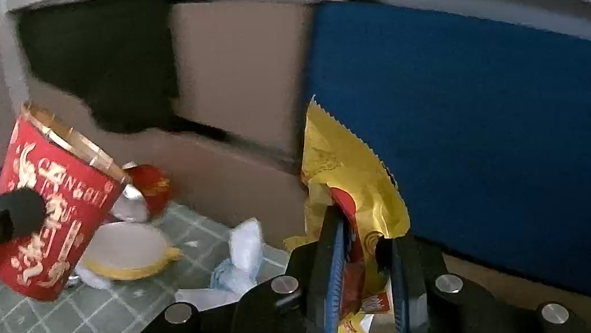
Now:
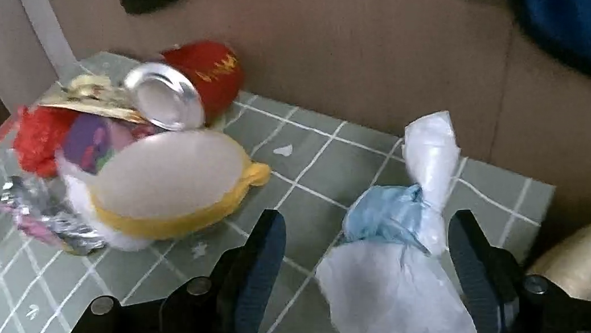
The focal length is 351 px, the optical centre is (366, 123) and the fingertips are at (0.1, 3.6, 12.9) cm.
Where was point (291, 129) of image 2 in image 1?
[197, 230]
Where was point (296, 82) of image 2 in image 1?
[203, 201]
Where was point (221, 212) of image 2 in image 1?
[151, 271]
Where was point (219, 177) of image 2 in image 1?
[153, 251]
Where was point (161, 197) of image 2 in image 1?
[120, 258]
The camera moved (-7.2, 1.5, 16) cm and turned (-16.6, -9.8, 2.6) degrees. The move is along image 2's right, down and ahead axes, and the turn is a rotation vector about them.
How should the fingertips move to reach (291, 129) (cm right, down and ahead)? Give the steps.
In image 1: (197, 230)
Lens distortion: too large to triangulate
Estimated depth ≈ 27.2 cm
Right of the camera = (x - centre x) × depth / focal length = (291 - 366) × 27.2 / 351 = -5.8 cm
Down from the camera = (y - centre y) × depth / focal length = (129 - 123) × 27.2 / 351 = 0.5 cm
Offset = (right, down, depth) - fingertips = (-5.8, 0.5, 27.2) - (0.1, 3.6, 12.9) = (-5.9, -3.1, 14.3) cm
Between the fingers? no
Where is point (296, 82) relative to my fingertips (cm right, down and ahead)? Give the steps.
In image 1: (203, 201)
Lens distortion: too large to triangulate
Estimated depth ≈ 27.4 cm
Right of the camera = (x - centre x) × depth / focal length = (296 - 366) × 27.4 / 351 = -5.5 cm
Down from the camera = (y - centre y) × depth / focal length = (82 - 123) × 27.4 / 351 = -3.2 cm
Offset = (right, down, depth) - fingertips = (-5.5, -3.2, 27.4) - (0.1, 3.6, 12.9) = (-5.6, -6.8, 14.5) cm
Between the fingers? no
